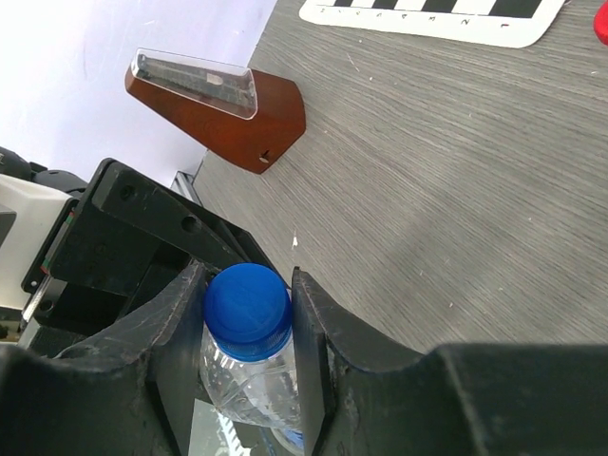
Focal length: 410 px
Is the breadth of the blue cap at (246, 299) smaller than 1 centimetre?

no

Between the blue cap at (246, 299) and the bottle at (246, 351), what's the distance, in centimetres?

1.5 centimetres

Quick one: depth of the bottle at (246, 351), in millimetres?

125 millimetres

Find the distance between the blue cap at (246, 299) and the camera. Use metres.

0.128 metres

